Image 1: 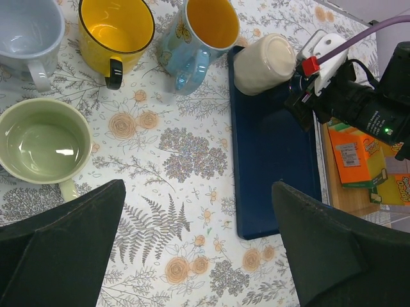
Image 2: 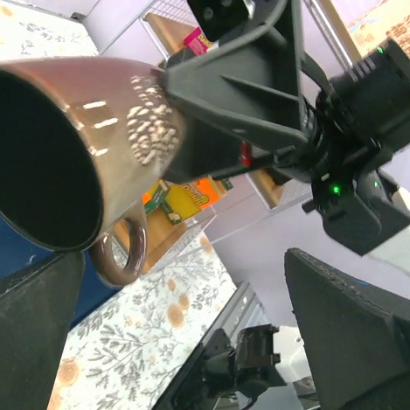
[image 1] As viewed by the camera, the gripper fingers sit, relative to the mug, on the right.
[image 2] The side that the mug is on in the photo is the left.
